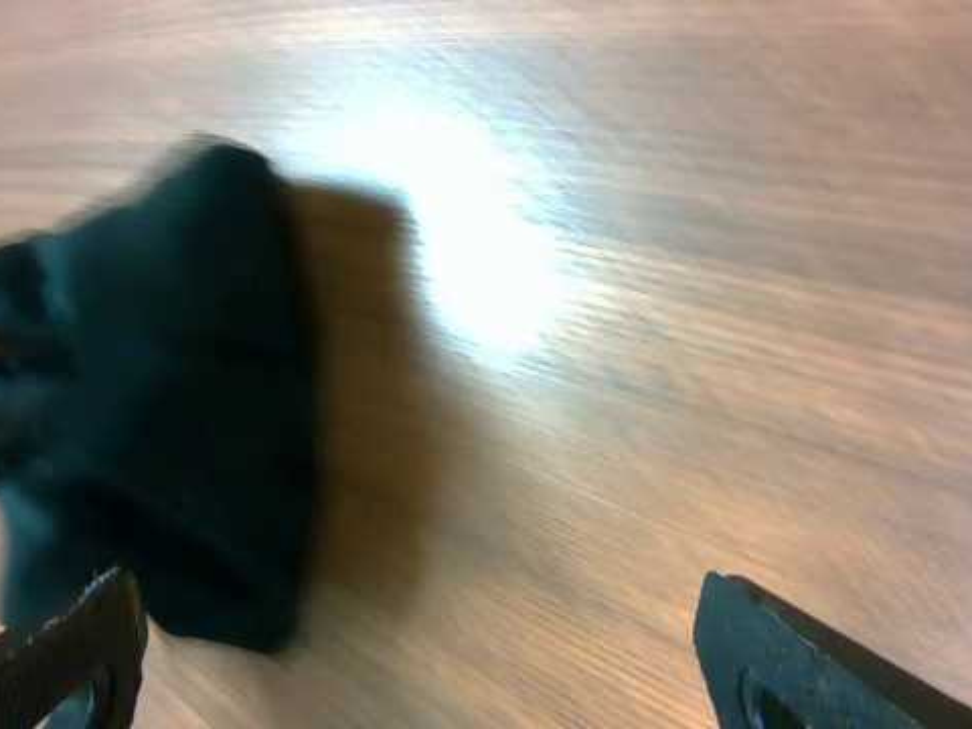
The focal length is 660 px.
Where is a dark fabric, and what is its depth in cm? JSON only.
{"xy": [165, 487], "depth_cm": 21.7}
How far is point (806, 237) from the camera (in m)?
0.156
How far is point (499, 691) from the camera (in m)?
0.203
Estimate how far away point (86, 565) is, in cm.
21.4
